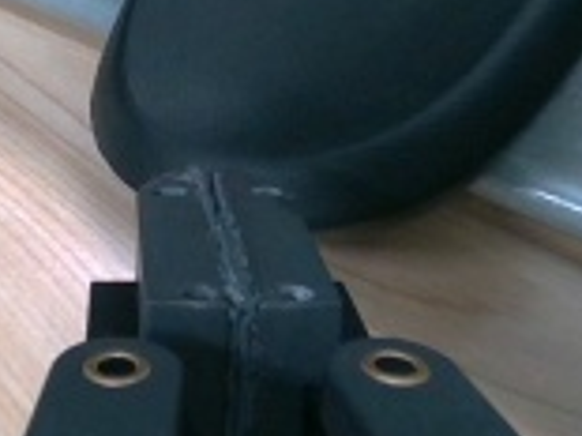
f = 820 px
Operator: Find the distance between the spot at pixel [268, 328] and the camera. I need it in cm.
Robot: 7.8
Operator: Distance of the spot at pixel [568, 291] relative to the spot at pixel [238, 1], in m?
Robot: 0.081
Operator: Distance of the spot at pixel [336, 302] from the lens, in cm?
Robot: 8.0
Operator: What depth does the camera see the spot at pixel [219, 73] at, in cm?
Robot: 14.8
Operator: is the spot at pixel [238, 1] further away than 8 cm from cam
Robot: Yes
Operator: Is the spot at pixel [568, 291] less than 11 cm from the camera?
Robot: No
